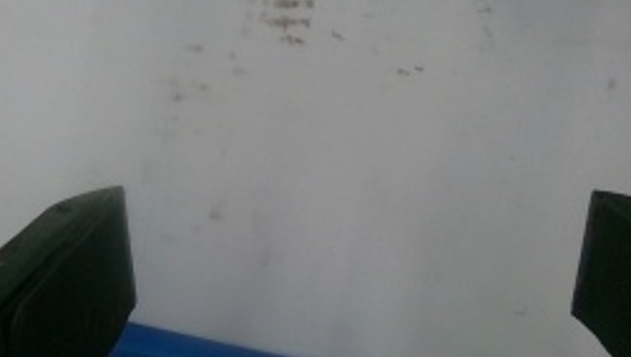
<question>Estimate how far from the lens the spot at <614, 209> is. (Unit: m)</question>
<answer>roughly 0.085 m</answer>
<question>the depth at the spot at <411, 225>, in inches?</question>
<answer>roughly 13.2 in</answer>
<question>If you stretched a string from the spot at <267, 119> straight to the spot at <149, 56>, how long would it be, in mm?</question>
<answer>roughly 82 mm</answer>
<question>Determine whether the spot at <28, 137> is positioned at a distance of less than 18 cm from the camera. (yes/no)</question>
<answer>no</answer>
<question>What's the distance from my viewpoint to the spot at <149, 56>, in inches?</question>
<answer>roughly 12.9 in</answer>
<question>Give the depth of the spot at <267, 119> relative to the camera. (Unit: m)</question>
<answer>roughly 0.329 m</answer>
